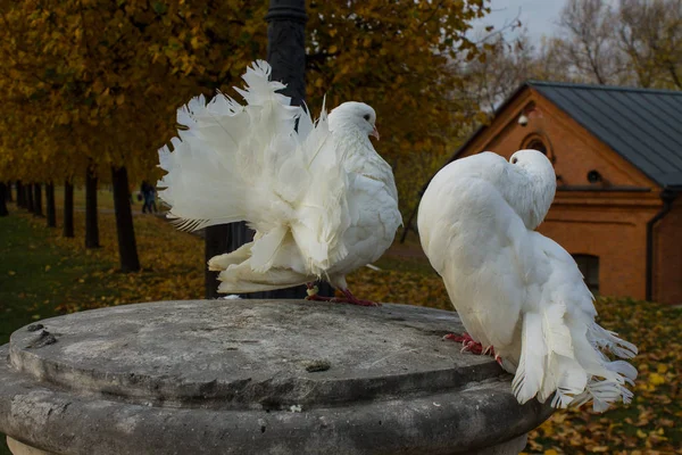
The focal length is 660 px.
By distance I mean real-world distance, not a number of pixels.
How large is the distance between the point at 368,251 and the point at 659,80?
29.5 meters

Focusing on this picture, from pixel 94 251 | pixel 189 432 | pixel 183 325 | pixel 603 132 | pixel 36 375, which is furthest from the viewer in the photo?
pixel 94 251

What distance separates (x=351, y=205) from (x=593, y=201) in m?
11.9

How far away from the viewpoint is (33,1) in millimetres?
7277

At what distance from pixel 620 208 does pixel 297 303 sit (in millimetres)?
11621

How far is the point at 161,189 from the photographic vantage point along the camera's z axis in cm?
336

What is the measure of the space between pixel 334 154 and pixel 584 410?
4.32 m

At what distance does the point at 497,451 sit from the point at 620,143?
12.9 m

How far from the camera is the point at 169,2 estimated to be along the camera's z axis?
6883 millimetres

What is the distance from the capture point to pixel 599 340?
2.49 m

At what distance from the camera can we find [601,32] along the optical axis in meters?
30.8

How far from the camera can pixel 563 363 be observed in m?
2.17

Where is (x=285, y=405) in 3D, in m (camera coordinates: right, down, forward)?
(-0.17, 0.54, 2.03)

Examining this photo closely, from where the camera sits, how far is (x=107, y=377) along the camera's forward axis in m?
2.10

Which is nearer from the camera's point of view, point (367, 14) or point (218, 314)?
point (218, 314)

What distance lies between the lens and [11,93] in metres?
8.03

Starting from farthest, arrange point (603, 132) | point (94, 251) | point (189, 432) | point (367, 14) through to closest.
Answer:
1. point (94, 251)
2. point (603, 132)
3. point (367, 14)
4. point (189, 432)

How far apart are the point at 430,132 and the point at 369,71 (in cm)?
168

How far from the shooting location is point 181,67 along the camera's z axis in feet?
21.9

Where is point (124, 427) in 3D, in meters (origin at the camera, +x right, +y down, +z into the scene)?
(-0.63, 0.58, 1.92)

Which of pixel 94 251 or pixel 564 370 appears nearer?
pixel 564 370

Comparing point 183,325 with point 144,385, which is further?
point 183,325

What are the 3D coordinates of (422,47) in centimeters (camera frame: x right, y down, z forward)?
(88, -196, 721)
